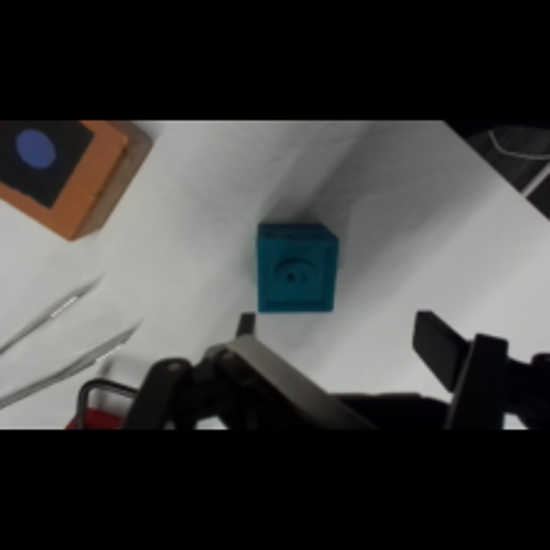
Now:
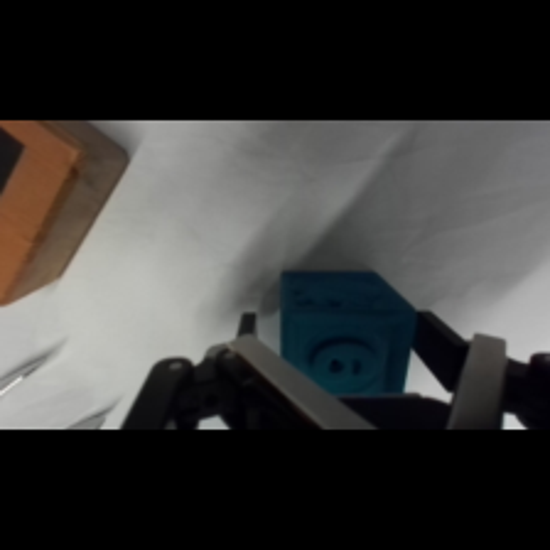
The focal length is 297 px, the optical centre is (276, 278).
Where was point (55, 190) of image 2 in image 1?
[112, 162]
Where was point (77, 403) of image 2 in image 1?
[109, 325]
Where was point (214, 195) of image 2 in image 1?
[211, 169]
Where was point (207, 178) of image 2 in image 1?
[206, 157]
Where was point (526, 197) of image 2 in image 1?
[421, 173]
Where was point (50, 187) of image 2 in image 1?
[109, 160]
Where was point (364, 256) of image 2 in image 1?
[315, 214]
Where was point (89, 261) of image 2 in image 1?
[122, 216]
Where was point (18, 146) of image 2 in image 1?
[90, 133]
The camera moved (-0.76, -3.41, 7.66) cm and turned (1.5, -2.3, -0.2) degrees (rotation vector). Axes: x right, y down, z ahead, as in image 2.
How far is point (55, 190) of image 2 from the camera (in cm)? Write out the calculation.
Match in image 1: (112, 162)
Lens distortion: small
Corrected for the turn = (112, 162) rotated by (-1.5, 2.3, 0.2) degrees = (129, 173)
Parallax in x = 129 − 55 = 74 px
Pixels from centre = 129 − 276 = -147 px
Depth = (focal length × move right − pixels from centre × move ahead) ÷ parallax = (297 × (-0.76) − (-147) × 7.66) ÷ 74 = (-225.72 − (-1126.02)) ÷ 74 = 900.3 ÷ 74 = 12.2 cm
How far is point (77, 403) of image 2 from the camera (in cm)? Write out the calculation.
Match in image 1: (109, 325)
Lens distortion: small
Corrected for the turn = (109, 325) rotated by (-1.5, 2.3, 0.2) degrees = (123, 331)
Parallax in y = 331 − 403 = -72 px
Pixels from centre = 331 − 278 = 53 px
Depth = (focal length × move down − pixels from centre × move ahead) ÷ parallax = (297 × (-3.41) − 53 × 7.66) ÷ (-72) = (-1012.77 − 405.98) ÷ (-72) = -1418.75 ÷ (-72) = 19.7 cm
